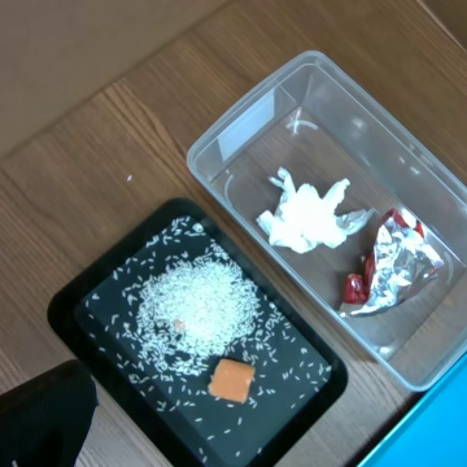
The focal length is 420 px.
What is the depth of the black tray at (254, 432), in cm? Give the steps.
Actual span ≈ 19.7 cm
Opposite edges: (128, 413), (268, 284)
Apparent span = √((268 - 128)² + (413 - 284)²) = 190 px
Distance = focal length · actual span / apparent span = 420 · 19.7 / 190 = 43.5 cm
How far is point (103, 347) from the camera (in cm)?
44.5
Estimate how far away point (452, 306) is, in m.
0.497
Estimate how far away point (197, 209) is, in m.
0.483
